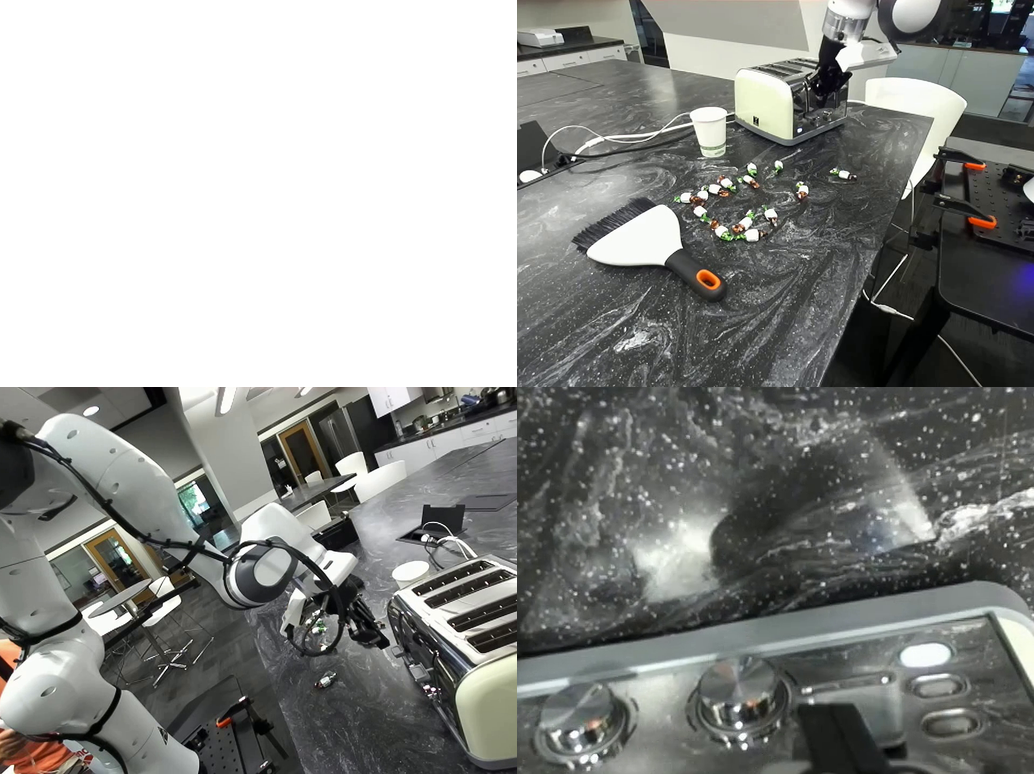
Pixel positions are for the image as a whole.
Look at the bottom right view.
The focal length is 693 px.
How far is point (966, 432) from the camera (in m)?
0.234
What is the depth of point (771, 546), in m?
0.261
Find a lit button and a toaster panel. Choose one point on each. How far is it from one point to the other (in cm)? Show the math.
Lit button: pixel (926, 655), depth ~ 24.5 cm
Toaster panel: pixel (656, 749), depth ~ 23.7 cm
Difference in the image plane ~ 10.0 cm
Depth difference = 24.5 - 23.7 = 0.8 cm
Total distance = sqrt(difference in the image plane**2 + depth difference**2) = sqrt(10.0**2 + 0.8**2) = 10.0 cm
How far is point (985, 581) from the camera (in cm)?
26.9
